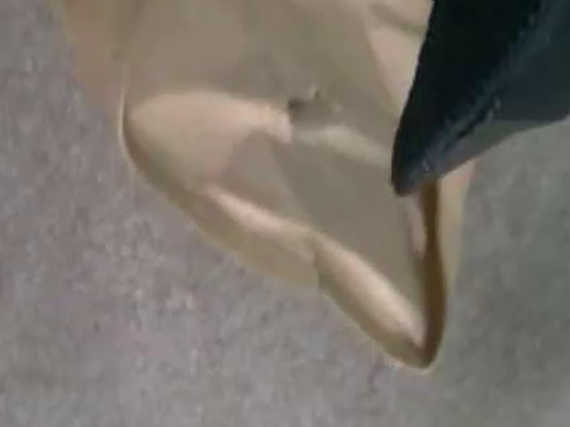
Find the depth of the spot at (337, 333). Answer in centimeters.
The spot at (337, 333) lies at roughly 31.6 cm from the camera.
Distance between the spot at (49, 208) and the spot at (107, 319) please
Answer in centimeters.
The direct distance between the spot at (49, 208) and the spot at (107, 319) works out to 5.0 cm.
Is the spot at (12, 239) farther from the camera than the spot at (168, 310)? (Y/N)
N
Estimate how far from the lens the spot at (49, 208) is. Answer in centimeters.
The scene depth at the spot at (49, 208) is 24.2 cm.
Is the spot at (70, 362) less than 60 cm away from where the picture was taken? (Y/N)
Y
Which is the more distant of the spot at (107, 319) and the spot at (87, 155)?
Between the spot at (107, 319) and the spot at (87, 155), the one lying at greater depth is the spot at (107, 319).
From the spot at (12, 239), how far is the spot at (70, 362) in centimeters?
The straight-line distance between the spot at (12, 239) and the spot at (70, 362) is 5.7 cm.
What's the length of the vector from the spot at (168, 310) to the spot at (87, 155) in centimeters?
Measured point to point, the spot at (168, 310) and the spot at (87, 155) are 7.0 cm apart.
